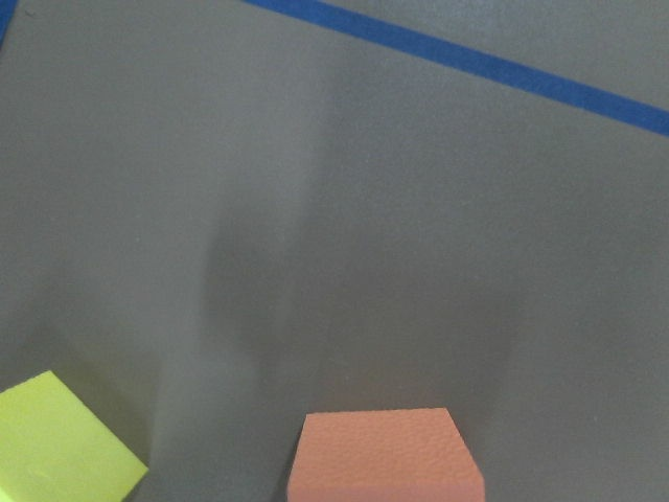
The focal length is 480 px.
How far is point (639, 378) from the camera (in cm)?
20.5
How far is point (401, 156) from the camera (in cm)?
20.6
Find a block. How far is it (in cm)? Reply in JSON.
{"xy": [398, 455], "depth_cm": 16.5}
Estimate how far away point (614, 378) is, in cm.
20.5
